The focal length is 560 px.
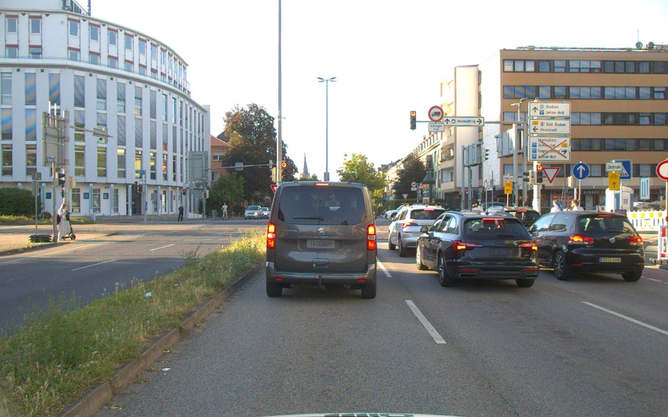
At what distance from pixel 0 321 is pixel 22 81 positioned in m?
61.2

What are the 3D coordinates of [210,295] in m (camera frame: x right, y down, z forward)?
(-1.94, 1.31, 8.47)

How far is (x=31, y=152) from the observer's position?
196ft

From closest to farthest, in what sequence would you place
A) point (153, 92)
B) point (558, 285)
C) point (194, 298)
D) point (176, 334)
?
1. point (176, 334)
2. point (194, 298)
3. point (558, 285)
4. point (153, 92)

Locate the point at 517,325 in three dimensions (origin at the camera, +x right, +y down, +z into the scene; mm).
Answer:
(2360, 1514, 7441)

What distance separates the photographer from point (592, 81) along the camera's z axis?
64.0 m

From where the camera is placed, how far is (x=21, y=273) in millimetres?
13340

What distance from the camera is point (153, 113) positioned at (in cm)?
6910

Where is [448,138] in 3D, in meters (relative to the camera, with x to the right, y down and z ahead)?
(14.24, -8.31, 72.98)

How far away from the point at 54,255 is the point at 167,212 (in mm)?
57115

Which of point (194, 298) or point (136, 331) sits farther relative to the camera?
point (194, 298)

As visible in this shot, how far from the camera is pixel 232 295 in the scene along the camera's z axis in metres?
9.61

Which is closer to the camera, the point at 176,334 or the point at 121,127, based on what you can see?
the point at 176,334

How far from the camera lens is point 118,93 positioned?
6445 centimetres

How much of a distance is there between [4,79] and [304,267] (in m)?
64.0

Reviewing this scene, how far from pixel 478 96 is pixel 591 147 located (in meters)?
14.7

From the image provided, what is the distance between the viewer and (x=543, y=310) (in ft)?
27.6

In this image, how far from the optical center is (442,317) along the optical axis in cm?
802

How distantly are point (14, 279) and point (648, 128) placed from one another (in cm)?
6800

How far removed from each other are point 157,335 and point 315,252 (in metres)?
3.34

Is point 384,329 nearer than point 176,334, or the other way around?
point 176,334

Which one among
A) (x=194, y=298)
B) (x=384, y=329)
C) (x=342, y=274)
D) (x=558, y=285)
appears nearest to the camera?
(x=384, y=329)

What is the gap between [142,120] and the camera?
67.0m
